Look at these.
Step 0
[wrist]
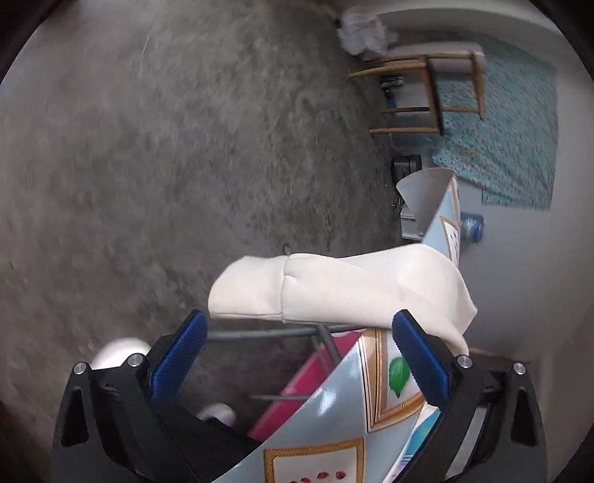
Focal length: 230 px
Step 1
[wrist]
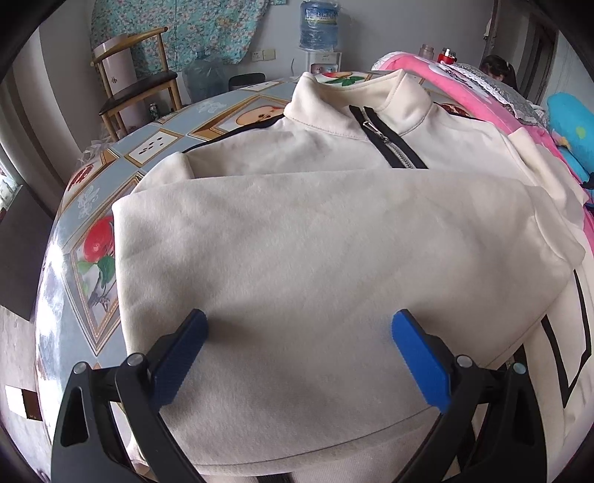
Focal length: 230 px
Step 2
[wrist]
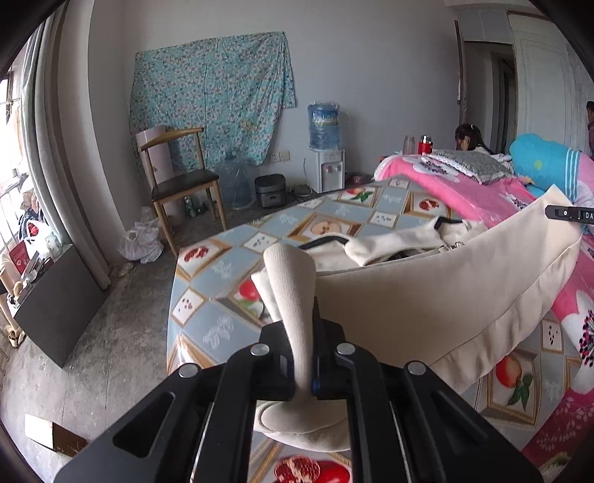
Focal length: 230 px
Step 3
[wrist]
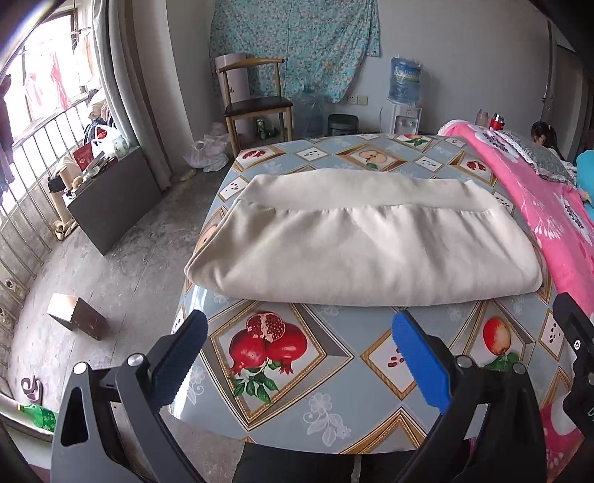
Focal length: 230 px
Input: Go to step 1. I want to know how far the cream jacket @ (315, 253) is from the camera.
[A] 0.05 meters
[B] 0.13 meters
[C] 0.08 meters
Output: B
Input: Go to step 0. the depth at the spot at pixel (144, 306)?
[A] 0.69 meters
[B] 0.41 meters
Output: B
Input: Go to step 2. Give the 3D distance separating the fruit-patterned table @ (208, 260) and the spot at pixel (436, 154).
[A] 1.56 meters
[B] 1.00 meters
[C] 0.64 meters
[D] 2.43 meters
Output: B
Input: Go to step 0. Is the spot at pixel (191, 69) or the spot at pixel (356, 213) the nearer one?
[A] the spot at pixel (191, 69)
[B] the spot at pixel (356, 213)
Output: A
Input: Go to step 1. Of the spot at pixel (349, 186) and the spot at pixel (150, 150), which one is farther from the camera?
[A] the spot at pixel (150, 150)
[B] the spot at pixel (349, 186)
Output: A
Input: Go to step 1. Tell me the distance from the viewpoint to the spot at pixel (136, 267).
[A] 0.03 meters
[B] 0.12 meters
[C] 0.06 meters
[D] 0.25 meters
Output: B
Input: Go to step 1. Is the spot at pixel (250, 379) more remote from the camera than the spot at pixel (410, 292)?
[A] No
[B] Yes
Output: A
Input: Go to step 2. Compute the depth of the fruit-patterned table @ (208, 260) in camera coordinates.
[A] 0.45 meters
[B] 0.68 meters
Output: A
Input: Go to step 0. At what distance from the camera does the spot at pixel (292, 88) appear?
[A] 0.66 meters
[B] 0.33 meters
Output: A
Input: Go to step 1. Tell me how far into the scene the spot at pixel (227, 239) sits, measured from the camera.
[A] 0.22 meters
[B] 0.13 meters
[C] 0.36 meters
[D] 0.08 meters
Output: B
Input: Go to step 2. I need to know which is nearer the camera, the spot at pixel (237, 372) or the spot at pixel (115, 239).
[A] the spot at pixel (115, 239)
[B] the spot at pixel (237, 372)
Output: B
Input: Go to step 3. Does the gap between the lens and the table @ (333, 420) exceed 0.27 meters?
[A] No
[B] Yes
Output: A
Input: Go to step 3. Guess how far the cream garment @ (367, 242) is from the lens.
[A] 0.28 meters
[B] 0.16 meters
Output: A
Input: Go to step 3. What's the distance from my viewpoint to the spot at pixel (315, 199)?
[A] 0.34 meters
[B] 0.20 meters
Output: A
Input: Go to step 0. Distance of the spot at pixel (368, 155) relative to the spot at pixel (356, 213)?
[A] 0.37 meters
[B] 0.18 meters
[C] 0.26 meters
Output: A
